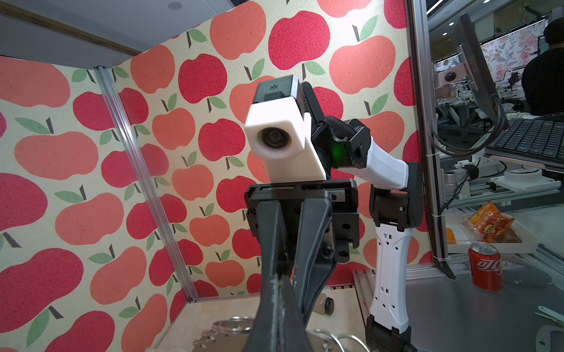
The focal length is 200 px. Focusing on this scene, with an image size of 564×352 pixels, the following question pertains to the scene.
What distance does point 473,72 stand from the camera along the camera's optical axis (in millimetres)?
469

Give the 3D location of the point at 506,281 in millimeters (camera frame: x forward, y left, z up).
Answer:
(576, -669, -298)

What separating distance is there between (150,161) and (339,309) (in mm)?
874

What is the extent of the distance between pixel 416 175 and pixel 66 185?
0.947m

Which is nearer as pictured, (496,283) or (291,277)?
(291,277)

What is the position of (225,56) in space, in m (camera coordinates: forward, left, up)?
(0.659, 0.173, 0.363)

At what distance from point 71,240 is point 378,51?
3.414 ft

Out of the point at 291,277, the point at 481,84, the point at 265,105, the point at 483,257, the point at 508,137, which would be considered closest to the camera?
the point at 265,105

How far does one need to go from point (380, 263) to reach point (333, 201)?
0.364 metres

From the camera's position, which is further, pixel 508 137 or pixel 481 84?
pixel 508 137

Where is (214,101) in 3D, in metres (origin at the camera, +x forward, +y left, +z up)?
(0.702, 0.223, 0.237)

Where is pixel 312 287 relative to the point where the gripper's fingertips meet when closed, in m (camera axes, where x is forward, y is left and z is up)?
(0.045, -0.025, -0.025)

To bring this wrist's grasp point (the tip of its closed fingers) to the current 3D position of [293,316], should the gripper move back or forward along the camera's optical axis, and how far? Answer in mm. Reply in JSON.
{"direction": "back", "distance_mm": 26}

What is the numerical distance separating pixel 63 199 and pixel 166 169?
0.301 m

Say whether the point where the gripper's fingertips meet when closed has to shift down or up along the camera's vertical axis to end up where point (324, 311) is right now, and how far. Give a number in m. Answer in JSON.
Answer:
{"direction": "down", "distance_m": 0.367}

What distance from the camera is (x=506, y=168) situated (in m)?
0.574

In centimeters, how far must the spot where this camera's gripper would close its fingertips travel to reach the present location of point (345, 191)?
9.7

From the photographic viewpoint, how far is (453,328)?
50.5cm

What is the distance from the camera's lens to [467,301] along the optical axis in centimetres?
55.7

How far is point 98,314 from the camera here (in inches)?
23.51

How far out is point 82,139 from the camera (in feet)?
2.150

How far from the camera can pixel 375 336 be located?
42.4 centimetres

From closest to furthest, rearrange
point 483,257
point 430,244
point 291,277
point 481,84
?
point 291,277, point 481,84, point 483,257, point 430,244

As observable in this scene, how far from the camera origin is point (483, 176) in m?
0.599

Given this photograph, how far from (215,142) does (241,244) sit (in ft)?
1.326

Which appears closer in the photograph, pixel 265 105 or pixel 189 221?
pixel 265 105

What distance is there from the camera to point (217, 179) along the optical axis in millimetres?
774
